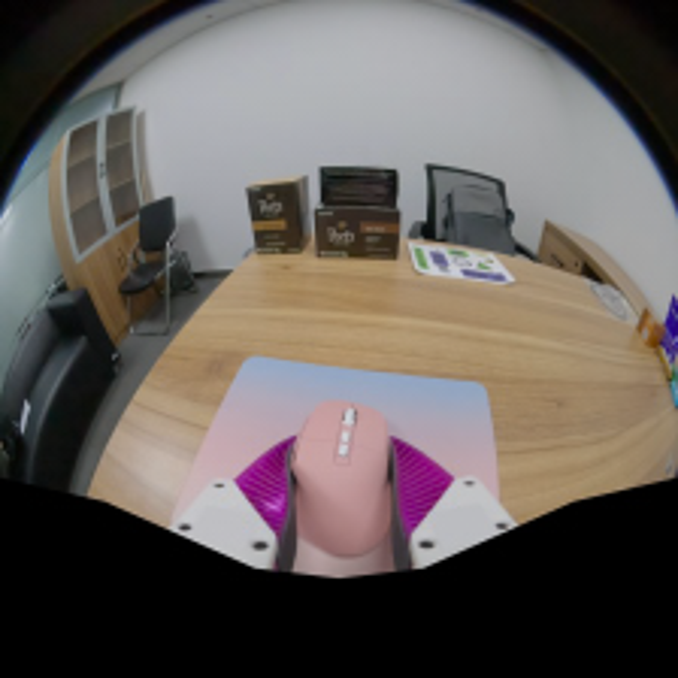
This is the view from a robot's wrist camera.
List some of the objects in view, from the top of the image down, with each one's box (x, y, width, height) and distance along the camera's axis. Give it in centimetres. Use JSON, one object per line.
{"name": "black chair", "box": [409, 163, 130, 97], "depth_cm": 94.1}
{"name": "dark brown box", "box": [318, 166, 82, 43], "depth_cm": 39.4}
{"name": "dark brown box", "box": [245, 176, 67, 78], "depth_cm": 43.5}
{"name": "black chair", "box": [118, 197, 58, 139], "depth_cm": 142.7}
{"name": "dark brown box", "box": [315, 206, 85, 54], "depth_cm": 43.8}
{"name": "white printed sheet", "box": [409, 242, 106, 43], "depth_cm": 46.6}
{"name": "blue pink mouse pad", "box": [173, 357, 326, 164], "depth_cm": 24.4}

